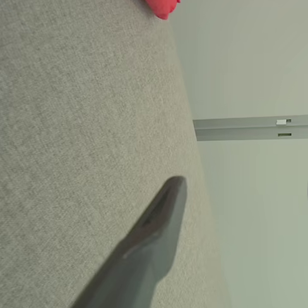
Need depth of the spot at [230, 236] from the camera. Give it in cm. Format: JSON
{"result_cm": 91}

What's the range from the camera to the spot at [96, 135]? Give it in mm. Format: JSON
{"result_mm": 212}

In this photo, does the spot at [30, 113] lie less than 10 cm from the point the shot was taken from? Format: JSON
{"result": false}

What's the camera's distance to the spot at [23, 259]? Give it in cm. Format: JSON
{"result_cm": 16}

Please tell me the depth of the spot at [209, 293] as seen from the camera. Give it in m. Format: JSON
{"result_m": 0.43}

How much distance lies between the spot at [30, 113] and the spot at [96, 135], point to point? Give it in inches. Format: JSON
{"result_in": 2}

